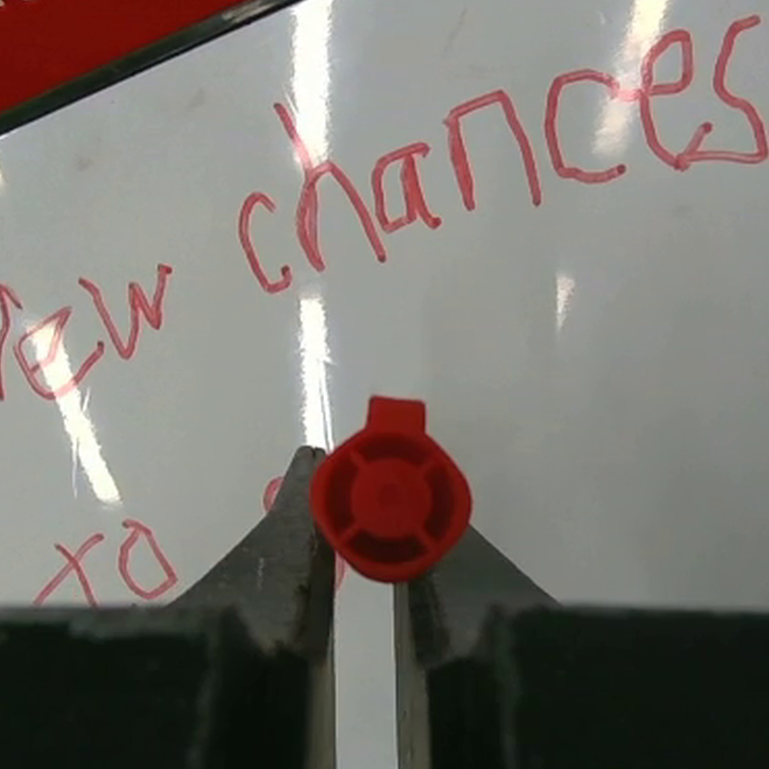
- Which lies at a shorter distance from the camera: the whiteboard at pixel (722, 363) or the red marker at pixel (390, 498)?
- The red marker.
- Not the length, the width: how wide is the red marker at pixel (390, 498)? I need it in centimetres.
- About 1.5 centimetres.
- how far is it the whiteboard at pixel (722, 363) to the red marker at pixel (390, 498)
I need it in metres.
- About 0.152 metres.
